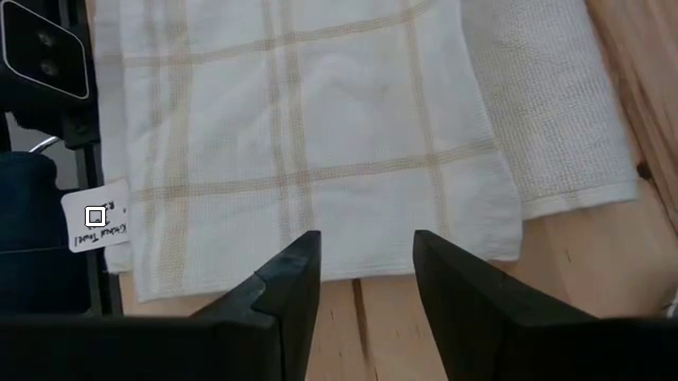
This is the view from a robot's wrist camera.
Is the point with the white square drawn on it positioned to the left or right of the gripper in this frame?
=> left
